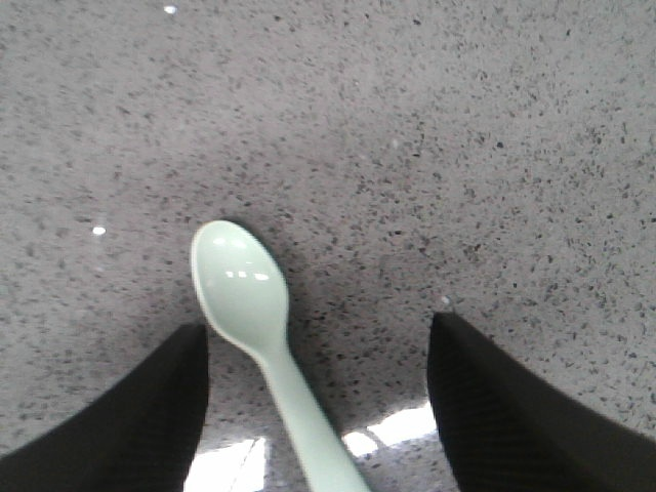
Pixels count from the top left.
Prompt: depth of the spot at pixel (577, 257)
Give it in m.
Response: Looks like 0.224 metres.

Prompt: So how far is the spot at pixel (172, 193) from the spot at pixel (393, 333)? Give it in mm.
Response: approx 114 millimetres

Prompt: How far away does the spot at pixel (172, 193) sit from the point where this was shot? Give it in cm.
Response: Roughly 22.6 centimetres from the viewpoint.

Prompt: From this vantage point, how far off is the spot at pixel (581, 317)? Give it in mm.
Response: Its depth is about 219 millimetres.

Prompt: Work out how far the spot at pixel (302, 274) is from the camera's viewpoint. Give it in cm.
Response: That's 22.1 centimetres.

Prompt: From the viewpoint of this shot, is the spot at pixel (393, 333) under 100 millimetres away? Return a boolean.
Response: false

